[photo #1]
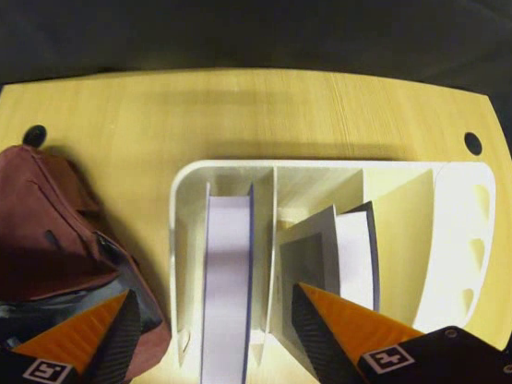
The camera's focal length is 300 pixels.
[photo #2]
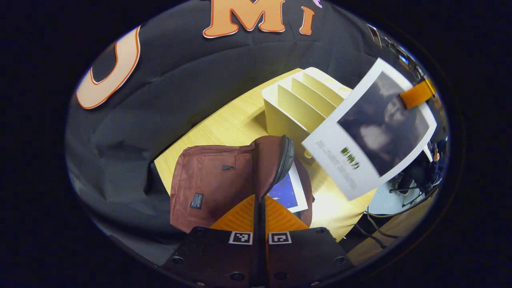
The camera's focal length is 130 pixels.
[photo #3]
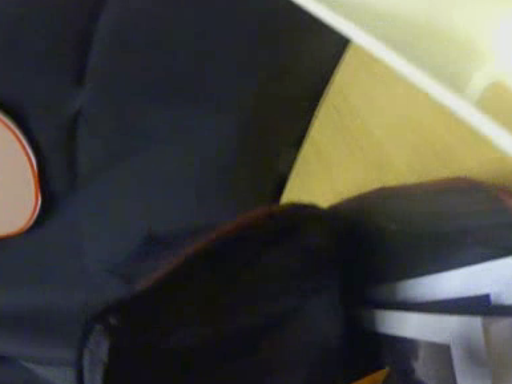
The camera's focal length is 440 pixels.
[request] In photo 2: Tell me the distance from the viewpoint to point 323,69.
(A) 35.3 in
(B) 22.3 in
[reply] A
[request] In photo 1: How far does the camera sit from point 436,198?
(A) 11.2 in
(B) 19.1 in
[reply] A
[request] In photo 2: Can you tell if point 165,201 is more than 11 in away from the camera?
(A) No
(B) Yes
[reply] B
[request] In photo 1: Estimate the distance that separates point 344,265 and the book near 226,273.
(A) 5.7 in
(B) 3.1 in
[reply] B
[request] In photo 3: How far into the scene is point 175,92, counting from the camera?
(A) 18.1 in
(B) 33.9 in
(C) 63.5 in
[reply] A
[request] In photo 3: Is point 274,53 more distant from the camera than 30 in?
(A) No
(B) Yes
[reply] A
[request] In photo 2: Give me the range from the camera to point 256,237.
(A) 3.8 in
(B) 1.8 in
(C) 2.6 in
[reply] C
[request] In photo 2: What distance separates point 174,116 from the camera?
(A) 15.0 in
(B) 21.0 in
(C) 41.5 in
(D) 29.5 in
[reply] A
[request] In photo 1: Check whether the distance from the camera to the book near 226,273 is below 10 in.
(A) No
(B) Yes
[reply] B
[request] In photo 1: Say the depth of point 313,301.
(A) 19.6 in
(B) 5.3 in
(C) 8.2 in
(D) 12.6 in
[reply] B
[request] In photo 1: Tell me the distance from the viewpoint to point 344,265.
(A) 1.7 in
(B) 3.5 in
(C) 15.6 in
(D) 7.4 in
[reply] D
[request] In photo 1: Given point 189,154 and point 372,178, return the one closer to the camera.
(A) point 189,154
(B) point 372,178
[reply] B
